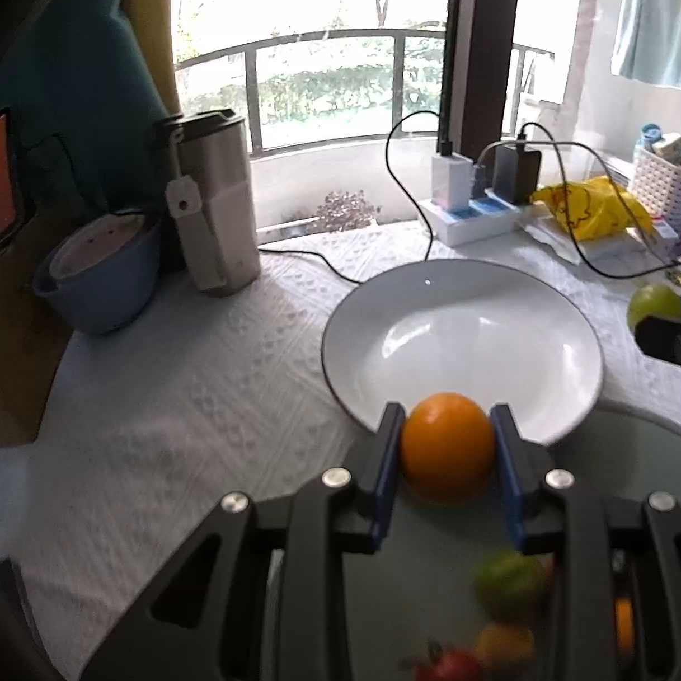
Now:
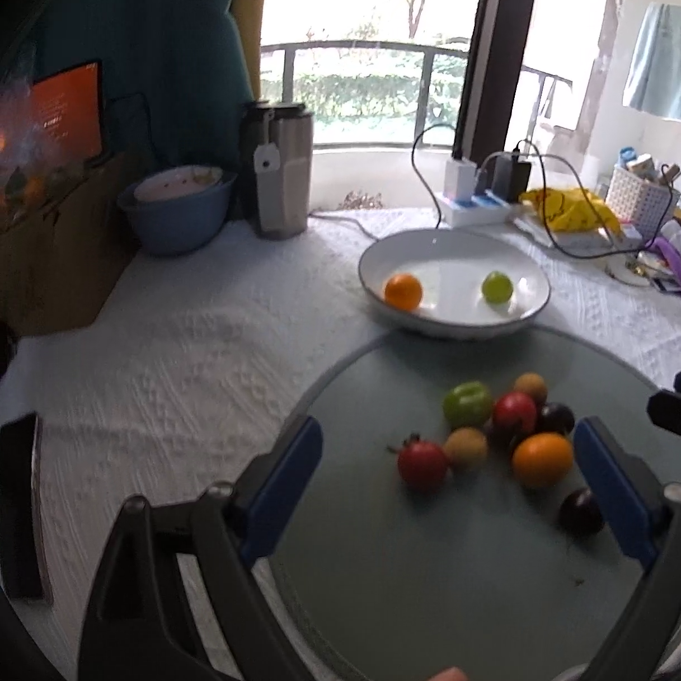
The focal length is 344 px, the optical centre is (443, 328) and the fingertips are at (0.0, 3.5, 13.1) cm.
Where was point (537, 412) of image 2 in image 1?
[609, 570]
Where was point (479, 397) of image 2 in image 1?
[525, 580]
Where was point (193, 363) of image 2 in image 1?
[137, 510]
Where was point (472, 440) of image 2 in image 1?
[517, 644]
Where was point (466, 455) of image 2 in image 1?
[511, 662]
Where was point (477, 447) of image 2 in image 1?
[524, 651]
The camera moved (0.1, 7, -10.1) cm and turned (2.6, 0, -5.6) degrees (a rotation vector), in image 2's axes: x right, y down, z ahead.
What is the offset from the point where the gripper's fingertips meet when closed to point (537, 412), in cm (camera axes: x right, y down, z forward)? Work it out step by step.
Match in image 1: (609, 570)
Lens distortion: too large to triangulate
Depth by eye ≈ 21.1 cm
Right of the camera ≈ 6.1 cm
Down from the camera ≈ 5.4 cm
From the fingertips = (right, down, depth) - fingertips = (6.1, 5.4, 21.1) - (0.0, 3.5, 13.1) = (6.1, 1.9, 8.0) cm
If I closed now, would that point be between the fingertips? no
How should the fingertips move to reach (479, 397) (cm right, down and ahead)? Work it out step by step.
Match in image 1: (525, 580)
Lens distortion: too large to triangulate
Depth by eye ≈ 20.6 cm
Right of the camera = (x - centre x) · depth / focal length = (479 - 443) · 20.6 / 344 = 2.2 cm
Down from the camera = (y - centre y) · depth / focal length = (397 - 328) · 20.6 / 344 = 4.1 cm
From the fingertips = (right, down, depth) - fingertips = (2.2, 4.1, 20.6) - (0.0, 3.5, 13.1) = (2.2, 0.6, 7.5) cm
If I closed now, would that point be between the fingertips? no
